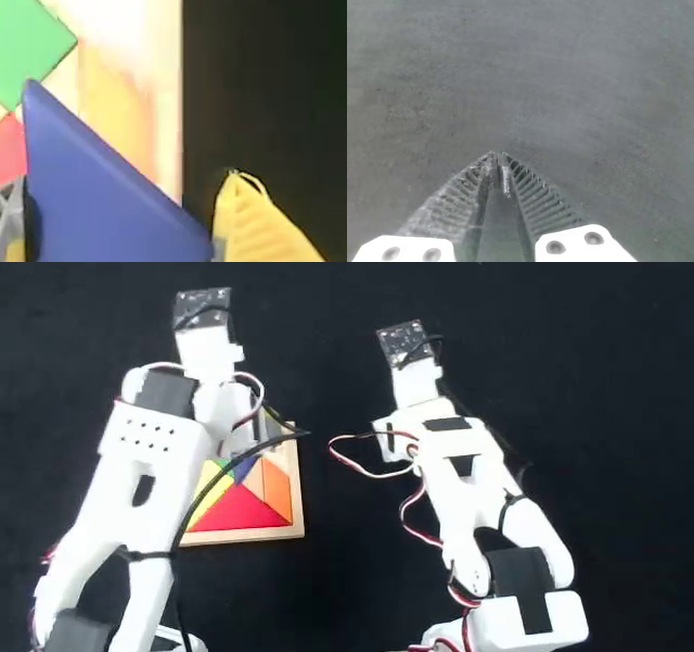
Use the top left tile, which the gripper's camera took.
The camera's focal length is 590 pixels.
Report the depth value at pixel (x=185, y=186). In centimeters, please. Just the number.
22.6
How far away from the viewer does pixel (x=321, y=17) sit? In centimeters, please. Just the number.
22.3
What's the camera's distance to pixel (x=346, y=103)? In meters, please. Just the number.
0.233
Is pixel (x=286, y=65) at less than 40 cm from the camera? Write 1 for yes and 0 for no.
1
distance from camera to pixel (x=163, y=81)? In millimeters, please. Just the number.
212
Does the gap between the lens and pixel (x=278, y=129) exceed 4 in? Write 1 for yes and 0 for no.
1
